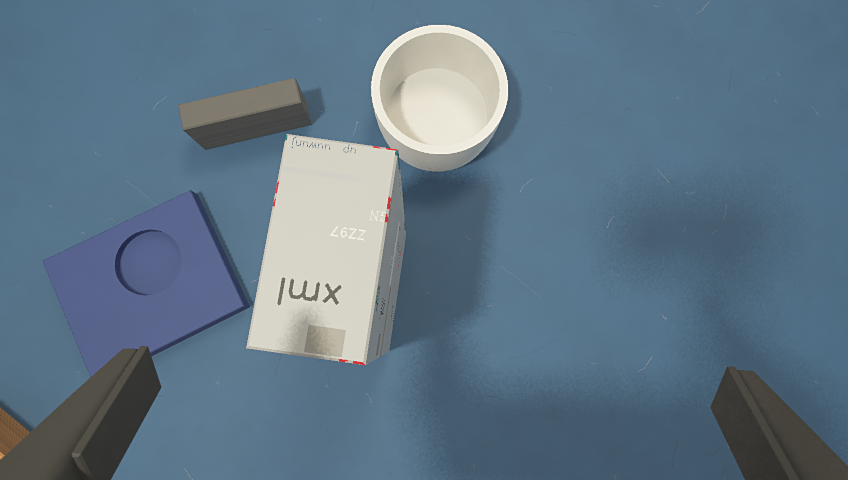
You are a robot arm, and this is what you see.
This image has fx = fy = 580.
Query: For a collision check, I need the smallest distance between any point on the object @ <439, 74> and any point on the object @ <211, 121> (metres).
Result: 0.038 m.
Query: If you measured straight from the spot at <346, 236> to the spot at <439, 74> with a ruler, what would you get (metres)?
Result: 0.201 m.
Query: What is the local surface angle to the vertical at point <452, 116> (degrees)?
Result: 90 degrees.
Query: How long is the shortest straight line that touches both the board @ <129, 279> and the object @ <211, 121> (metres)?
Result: 0.027 m.
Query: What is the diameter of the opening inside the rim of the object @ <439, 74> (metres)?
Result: 0.063 m.
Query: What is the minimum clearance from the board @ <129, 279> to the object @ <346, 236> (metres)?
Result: 0.046 m.
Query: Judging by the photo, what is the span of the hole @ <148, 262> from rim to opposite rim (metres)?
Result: 0.036 m.
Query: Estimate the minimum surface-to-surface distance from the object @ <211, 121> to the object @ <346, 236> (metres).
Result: 0.065 m.
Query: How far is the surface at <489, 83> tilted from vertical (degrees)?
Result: 3 degrees.
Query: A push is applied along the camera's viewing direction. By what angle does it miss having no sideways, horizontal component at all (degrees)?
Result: 9 degrees.
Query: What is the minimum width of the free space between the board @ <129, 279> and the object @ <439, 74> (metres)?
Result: 0.110 m.
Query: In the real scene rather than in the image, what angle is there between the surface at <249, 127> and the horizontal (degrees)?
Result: 90 degrees.
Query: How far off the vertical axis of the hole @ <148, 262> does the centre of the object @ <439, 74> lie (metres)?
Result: 0.182 m.
